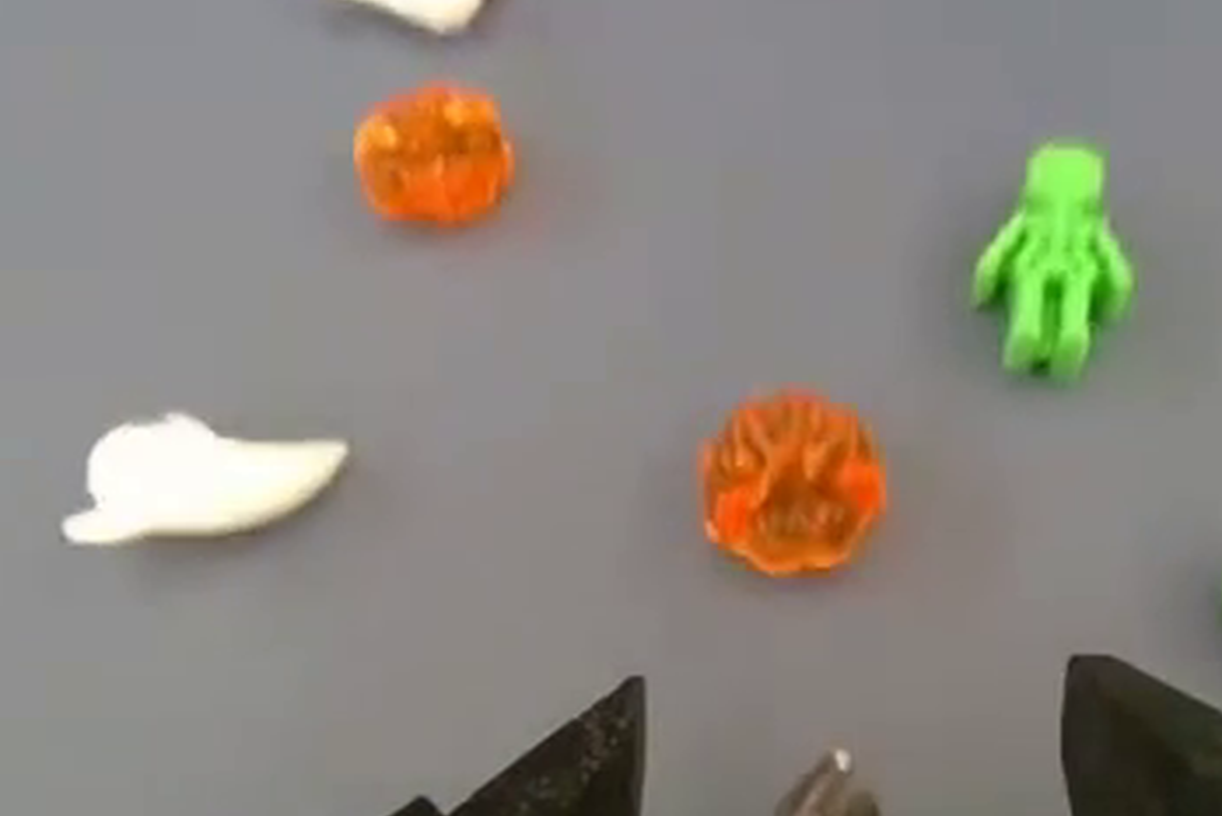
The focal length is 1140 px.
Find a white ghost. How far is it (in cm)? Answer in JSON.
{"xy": [183, 485], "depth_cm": 14.8}
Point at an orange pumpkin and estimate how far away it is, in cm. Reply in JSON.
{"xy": [432, 155], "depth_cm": 17.3}
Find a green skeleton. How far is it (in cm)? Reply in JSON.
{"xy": [1055, 267], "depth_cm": 15.4}
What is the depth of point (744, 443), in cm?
14.5
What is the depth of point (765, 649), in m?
0.142
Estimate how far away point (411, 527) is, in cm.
15.4
